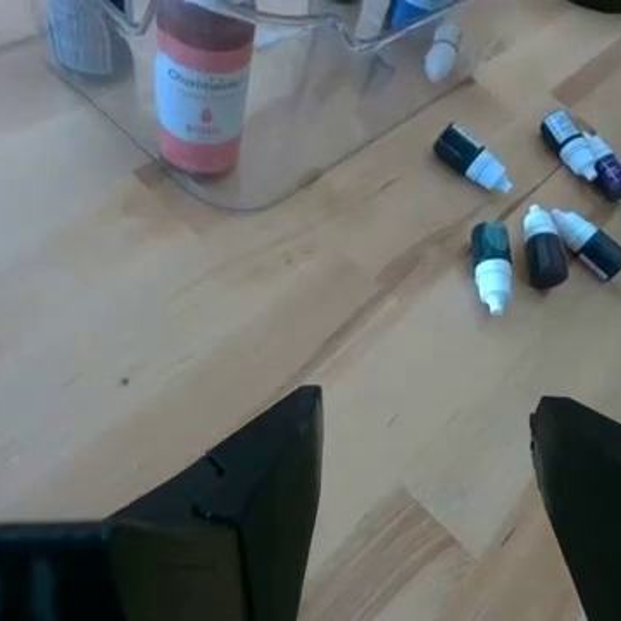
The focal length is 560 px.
Wrist image vertical direction from the tool axis for the small dropper bottle at pixel <459, 149>: up
forward gap from the jaw tips along the gripper's pointing direction to the small dropper bottle at pixel <459, 149>: 21.9 centimetres
lateral correction for the small dropper bottle at pixel <459, 149>: 3.1 centimetres right
jaw tips to the pink-labelled bottle at pixel <207, 40> forward along the gripper's pointing direction: 12.4 centimetres
the pink-labelled bottle at pixel <207, 40> lateral offset relative to the gripper: 7.3 centimetres left
